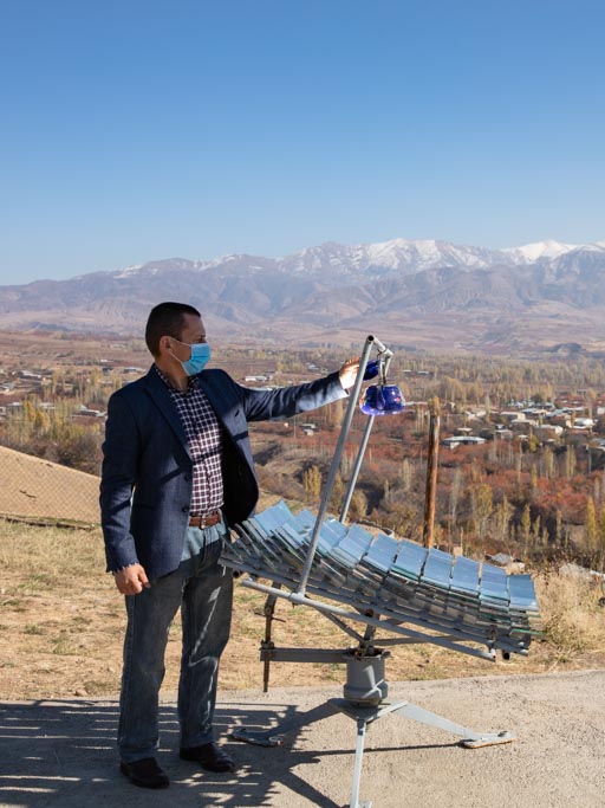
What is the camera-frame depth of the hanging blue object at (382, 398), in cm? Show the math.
Edge pixels: (359, 405), (405, 405)
Real size across the view ~ 19.1 cm
Size in the image = 405 - 359 = 46 px
Focal length ~ 980 px
Distance from the camera = focal length * real size / size in the image = 980 * 19.1 / 46 = 406.9 cm
